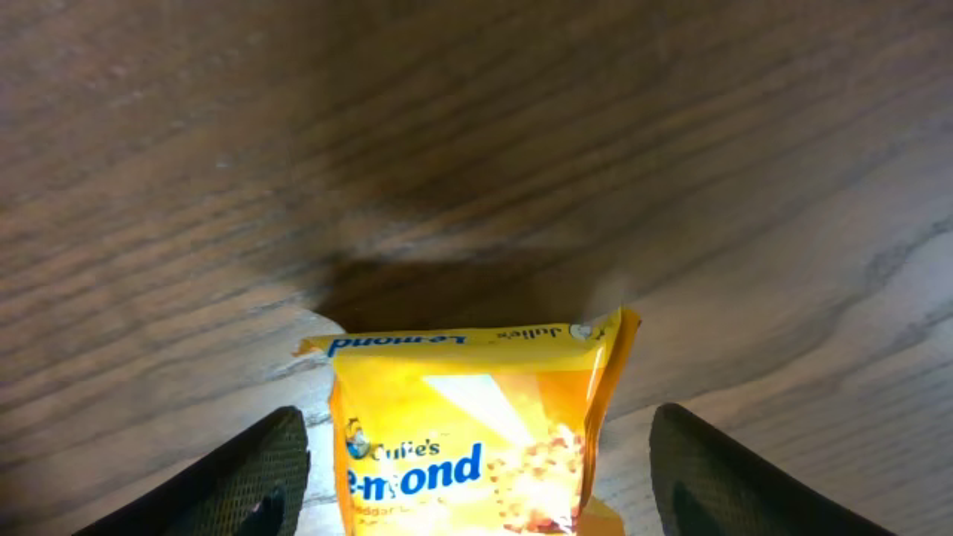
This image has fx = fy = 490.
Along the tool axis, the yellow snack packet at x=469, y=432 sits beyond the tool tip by 8 millimeters.
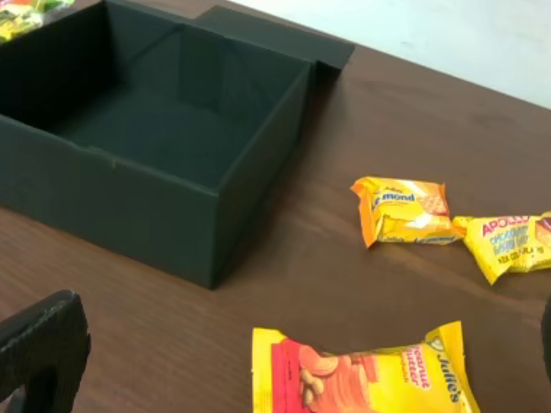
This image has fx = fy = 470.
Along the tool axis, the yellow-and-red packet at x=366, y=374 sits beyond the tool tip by 91 millimeters.
